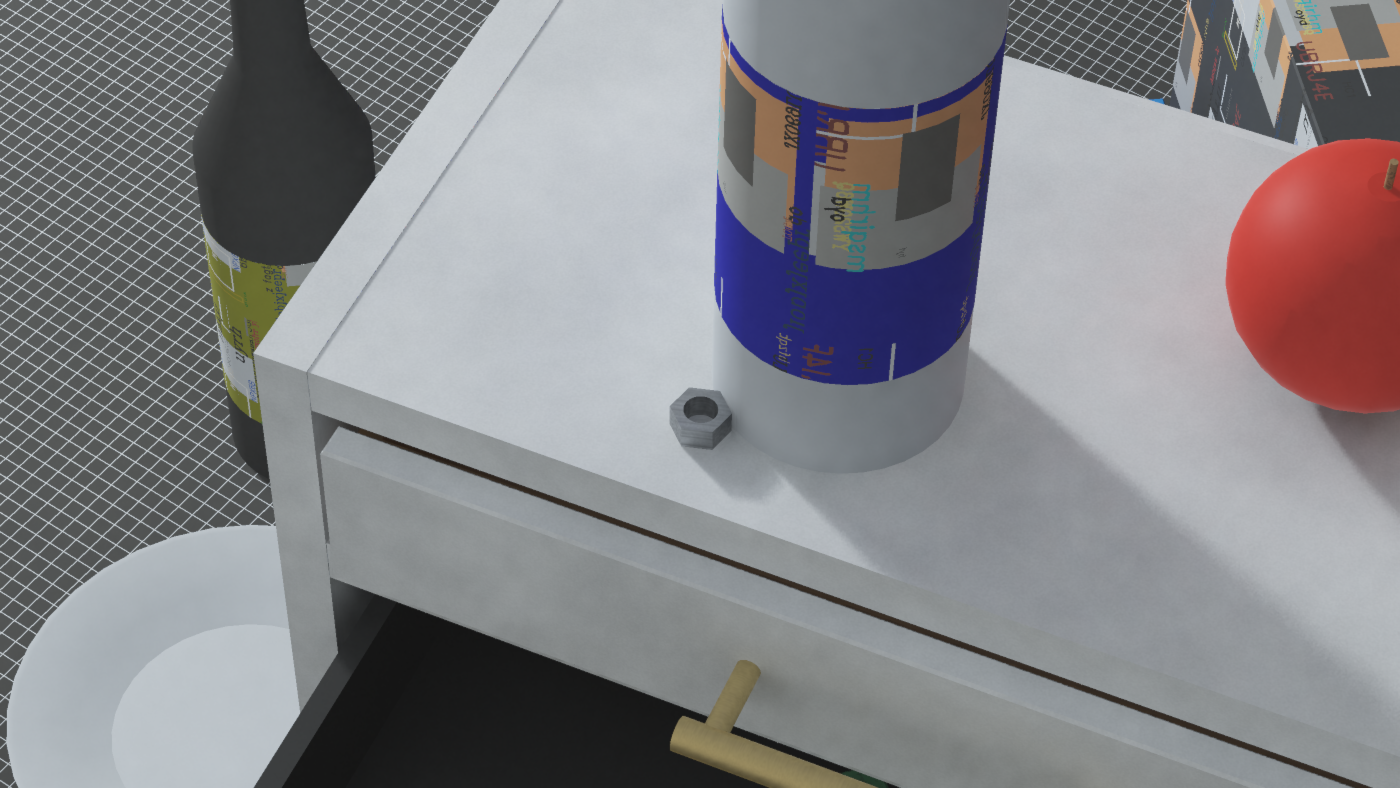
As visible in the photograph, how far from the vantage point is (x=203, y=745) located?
4.701ft

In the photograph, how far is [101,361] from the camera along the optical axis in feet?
5.177

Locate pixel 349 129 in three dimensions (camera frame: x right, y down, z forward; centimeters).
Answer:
(-14.6, -11.0, 139.6)

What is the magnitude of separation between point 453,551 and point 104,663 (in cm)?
47.9

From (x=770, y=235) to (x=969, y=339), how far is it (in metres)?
0.093

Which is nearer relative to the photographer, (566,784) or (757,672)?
(757,672)

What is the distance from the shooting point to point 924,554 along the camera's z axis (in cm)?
96.1

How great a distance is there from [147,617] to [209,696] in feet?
0.159

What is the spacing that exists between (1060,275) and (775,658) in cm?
15.2

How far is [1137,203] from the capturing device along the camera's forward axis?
1.053 m

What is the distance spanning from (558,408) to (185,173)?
27.83 inches

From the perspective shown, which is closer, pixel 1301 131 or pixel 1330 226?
pixel 1330 226

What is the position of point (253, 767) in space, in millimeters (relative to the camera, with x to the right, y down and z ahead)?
(-190, 159, 1426)

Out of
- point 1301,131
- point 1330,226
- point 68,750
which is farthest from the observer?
point 68,750

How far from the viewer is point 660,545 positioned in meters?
0.987

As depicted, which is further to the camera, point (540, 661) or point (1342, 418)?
point (540, 661)

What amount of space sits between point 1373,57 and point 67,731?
612mm

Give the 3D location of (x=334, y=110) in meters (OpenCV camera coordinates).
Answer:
(-0.152, -0.118, 1.387)

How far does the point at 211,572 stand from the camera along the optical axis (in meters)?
1.481

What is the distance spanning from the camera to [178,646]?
1.467 m

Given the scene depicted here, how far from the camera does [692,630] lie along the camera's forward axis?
3.260ft

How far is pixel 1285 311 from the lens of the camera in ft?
3.137

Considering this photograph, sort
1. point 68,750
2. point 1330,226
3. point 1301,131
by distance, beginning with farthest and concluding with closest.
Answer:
point 68,750
point 1301,131
point 1330,226
